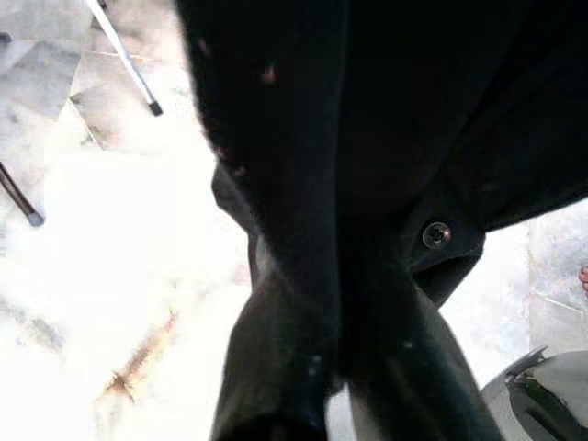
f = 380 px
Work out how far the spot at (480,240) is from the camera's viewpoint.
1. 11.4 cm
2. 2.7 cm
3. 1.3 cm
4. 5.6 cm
1. 11.4 cm

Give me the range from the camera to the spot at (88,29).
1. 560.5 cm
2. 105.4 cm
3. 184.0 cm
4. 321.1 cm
2. 105.4 cm

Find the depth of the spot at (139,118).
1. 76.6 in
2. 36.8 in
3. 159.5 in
2. 36.8 in

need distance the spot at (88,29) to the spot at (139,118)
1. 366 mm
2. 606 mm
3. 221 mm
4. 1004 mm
1. 366 mm

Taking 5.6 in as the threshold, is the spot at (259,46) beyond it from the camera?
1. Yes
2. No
2. No

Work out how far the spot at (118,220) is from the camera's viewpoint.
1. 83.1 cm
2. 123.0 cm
1. 83.1 cm

